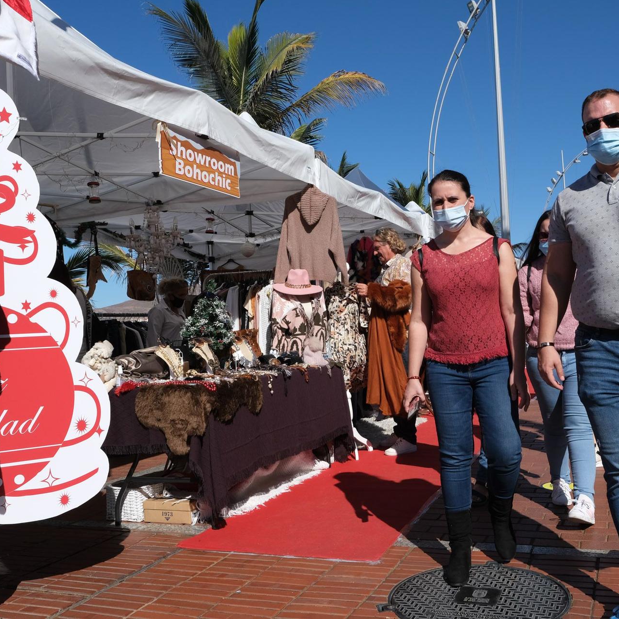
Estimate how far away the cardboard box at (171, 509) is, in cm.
489.8
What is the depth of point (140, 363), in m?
5.109
